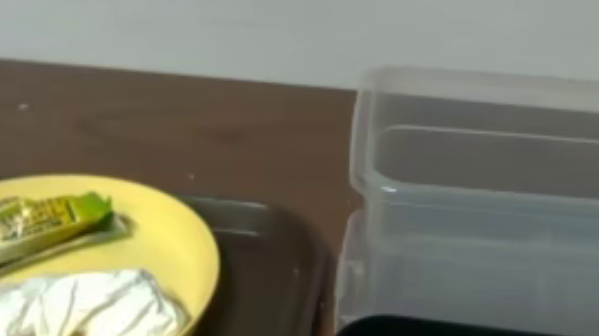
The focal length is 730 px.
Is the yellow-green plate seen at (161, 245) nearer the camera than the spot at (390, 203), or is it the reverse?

The spot at (390, 203).

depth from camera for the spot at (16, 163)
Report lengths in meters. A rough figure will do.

0.50m.

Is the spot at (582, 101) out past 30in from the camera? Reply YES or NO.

NO.

